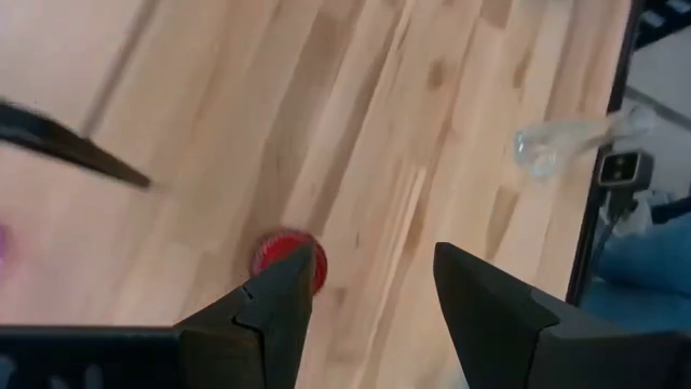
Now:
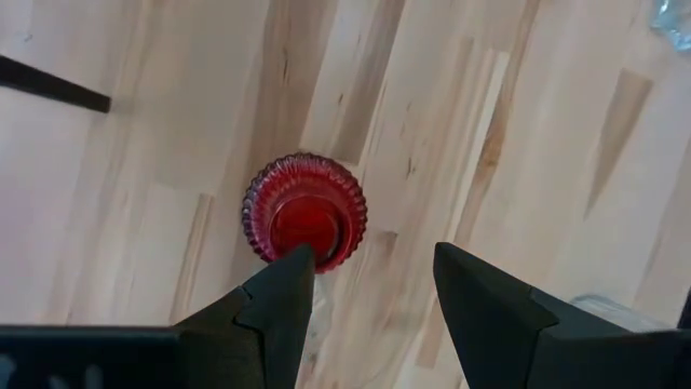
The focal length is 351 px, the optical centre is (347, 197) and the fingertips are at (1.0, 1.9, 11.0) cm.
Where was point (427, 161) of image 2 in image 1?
[369, 238]
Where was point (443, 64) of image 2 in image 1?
[382, 173]
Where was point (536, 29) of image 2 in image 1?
[443, 154]
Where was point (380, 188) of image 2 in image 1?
[336, 255]
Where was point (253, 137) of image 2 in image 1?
[249, 212]
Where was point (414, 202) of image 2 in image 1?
[359, 267]
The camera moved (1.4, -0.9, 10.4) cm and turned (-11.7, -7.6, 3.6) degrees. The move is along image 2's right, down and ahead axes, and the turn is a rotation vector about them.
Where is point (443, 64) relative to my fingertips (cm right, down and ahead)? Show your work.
Match in image 1: (382, 173)
Lens distortion: small
With the camera's turn undone = (382, 173) rotated by (11.7, 7.6, -3.6) degrees = (428, 94)
Parallax in y = 94 - 64 = 30 px
Pixels from centre = 94 - 197 = -103 px
Depth = (focal length * move down - pixels from centre * move ahead) / parallax = (351 * (-0.9) - (-103) * 10.4) / 30 = (-315.9 - (-1071.2)) / 30 = 755.3 / 30 = 25.2 cm
Right of the camera = (x - centre x) * depth / focal length = (443 - 347) * 25.2 / 351 = 6.9 cm
Down from the camera = (y - centre y) * depth / focal length = (64 - 197) * 25.2 / 351 = -9.5 cm
From the fingertips = (right, down, depth) - fingertips = (6.9, -9.5, 25.2) - (1.0, 1.9, 11.0) = (5.9, -11.4, 14.2) cm
Between the fingers? no
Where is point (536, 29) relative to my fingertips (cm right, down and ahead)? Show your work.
Match in image 1: (443, 154)
Lens distortion: small
With the camera's turn undone = (443, 154) rotated by (11.7, 7.6, -3.6) degrees = (496, 66)
Parallax in x = 496 - 536 = -40 px
Pixels from centre = 496 - 347 = 149 px
Depth = (focal length * move right - pixels from centre * move ahead) / parallax = (351 * 1.4 - 149 * 10.4) / (-40) = (491.4 - 1549.6) / (-40) = -1058.2 / (-40) = 26.5 cm
Right of the camera: about 14.4 cm
Down from the camera: about -12.8 cm
From the fingertips = (right, down, depth) - fingertips = (14.4, -12.8, 26.5) - (1.0, 1.9, 11.0) = (13.4, -14.7, 15.5) cm
Between the fingers? no
